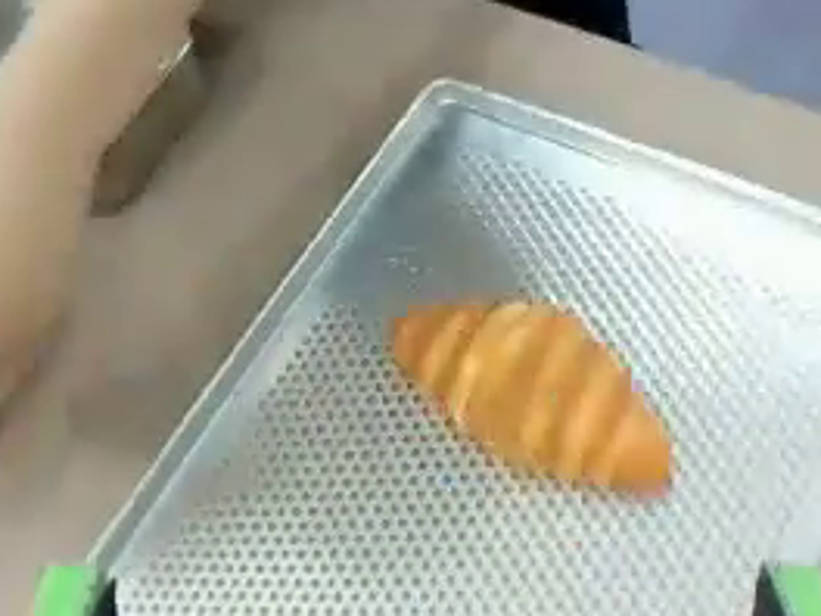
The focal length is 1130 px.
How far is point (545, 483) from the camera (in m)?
0.505
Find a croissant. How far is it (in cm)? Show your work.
Position in the image: (533, 387)
Endpoints: (443, 302), (637, 495)
Size in pixels = √((637 - 443)² + (495 - 302)²) = 274 px
Physical size ≈ 12.7 cm
Distance = focal length × physical size / size in pixels = 1130 × 12.7 / 274 = 52.4 cm
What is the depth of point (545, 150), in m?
0.597
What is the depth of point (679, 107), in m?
0.593
